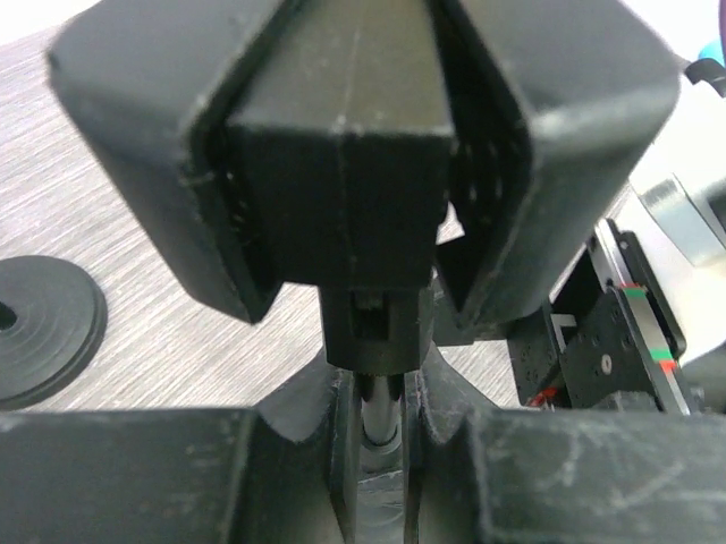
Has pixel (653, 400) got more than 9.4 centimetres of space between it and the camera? Yes.
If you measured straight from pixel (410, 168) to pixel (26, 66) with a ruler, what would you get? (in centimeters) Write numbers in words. Sixty centimetres.
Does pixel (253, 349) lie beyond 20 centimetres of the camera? Yes.
